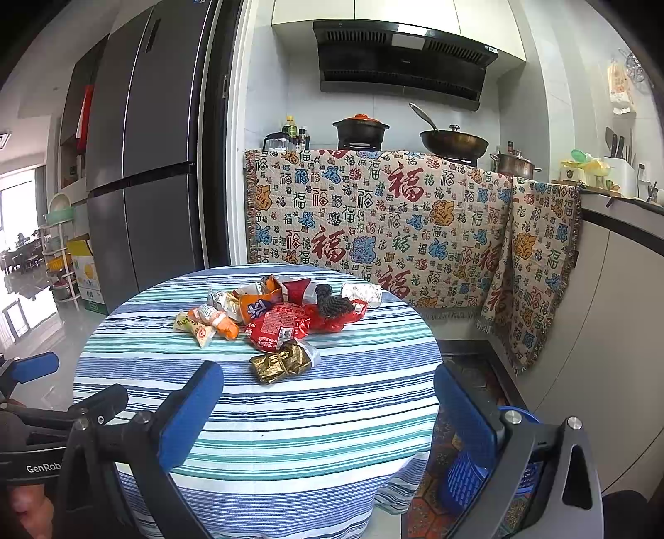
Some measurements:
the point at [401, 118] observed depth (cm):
114.2
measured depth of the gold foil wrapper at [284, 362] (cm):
33.8
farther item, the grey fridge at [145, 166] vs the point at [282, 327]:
grey fridge at [145, 166]
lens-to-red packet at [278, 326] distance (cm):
39.1
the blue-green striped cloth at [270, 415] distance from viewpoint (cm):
27.4
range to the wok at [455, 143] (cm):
79.2
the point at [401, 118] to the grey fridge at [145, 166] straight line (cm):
127.6
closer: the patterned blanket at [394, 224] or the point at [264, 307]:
point at [264, 307]
